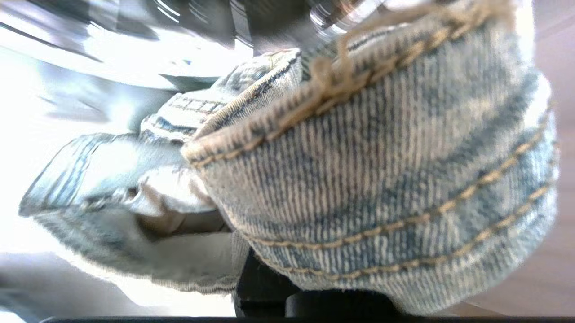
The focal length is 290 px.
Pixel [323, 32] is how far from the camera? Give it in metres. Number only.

0.353

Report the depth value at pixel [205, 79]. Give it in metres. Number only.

0.413

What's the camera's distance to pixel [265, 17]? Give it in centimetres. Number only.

32.6

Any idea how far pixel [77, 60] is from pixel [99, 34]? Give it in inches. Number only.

2.5

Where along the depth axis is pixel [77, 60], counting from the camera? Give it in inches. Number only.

14.2

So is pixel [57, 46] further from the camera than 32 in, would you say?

Nope.

